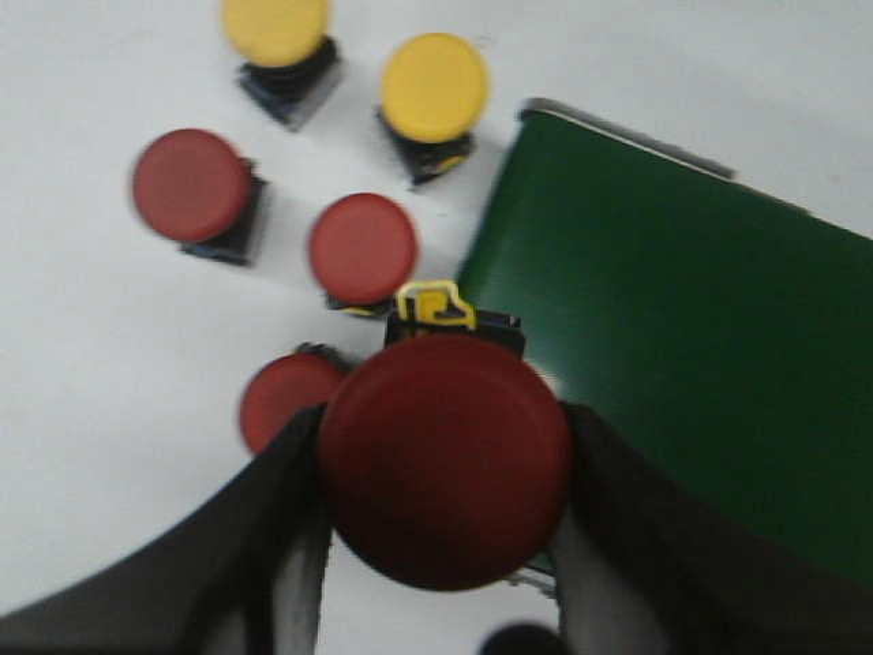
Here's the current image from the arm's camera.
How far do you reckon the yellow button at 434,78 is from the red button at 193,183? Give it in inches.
3.5
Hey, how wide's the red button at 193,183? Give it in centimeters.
3.7
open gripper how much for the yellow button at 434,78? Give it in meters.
0.036
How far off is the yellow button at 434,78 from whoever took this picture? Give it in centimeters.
23.2
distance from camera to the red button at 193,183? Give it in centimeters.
22.4
